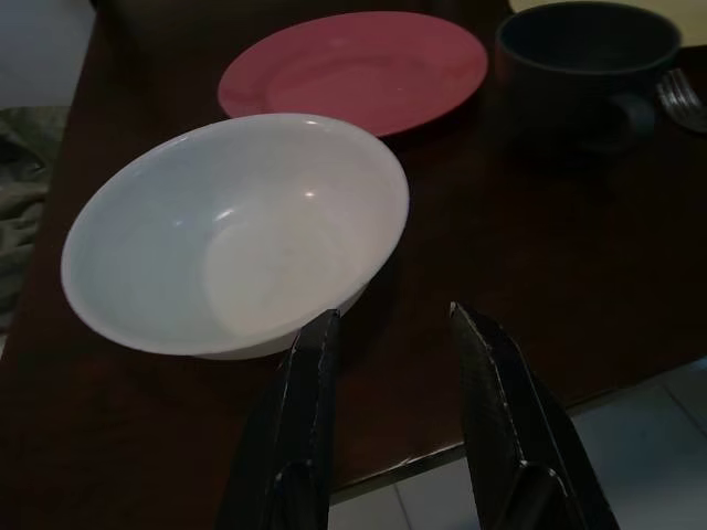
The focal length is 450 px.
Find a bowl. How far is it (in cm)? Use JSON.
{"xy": [254, 225], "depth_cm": 25.7}
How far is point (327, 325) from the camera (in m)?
0.094
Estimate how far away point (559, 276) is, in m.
0.224
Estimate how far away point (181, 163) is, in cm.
24.2
